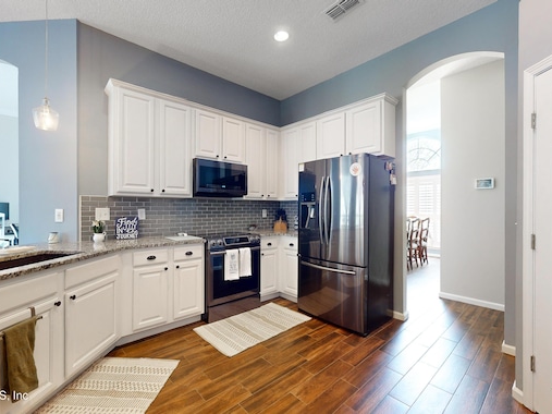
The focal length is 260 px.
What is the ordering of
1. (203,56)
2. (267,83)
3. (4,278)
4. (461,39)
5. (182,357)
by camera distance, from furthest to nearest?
(267,83), (203,56), (461,39), (182,357), (4,278)

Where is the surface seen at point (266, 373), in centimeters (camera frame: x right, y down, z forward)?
(-8, 132, 207)

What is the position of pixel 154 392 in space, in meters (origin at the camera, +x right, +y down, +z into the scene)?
(-0.86, 1.31, 1.82)

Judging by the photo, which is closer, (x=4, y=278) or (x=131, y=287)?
(x=4, y=278)

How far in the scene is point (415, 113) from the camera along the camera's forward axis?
20.0 feet

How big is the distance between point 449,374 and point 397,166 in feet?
6.89

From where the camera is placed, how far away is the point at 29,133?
2.61 metres

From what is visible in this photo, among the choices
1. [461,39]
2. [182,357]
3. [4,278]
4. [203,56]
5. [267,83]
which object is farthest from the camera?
[267,83]

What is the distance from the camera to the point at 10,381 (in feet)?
4.43

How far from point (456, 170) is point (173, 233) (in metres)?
4.01

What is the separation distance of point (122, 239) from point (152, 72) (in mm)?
2066

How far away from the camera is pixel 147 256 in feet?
8.32

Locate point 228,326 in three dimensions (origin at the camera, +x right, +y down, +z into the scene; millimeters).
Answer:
(-532, 1313, 2856)

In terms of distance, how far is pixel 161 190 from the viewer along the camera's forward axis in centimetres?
297

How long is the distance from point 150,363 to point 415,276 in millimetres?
4693

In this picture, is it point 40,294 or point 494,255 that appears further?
point 494,255

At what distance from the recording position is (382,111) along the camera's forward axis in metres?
2.98

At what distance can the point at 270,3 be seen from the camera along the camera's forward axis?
2.47 m

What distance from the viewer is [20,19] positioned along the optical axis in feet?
8.51

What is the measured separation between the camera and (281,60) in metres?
3.45

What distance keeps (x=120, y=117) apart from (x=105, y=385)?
241 cm

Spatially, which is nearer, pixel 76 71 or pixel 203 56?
pixel 76 71

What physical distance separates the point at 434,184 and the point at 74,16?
26.7 feet
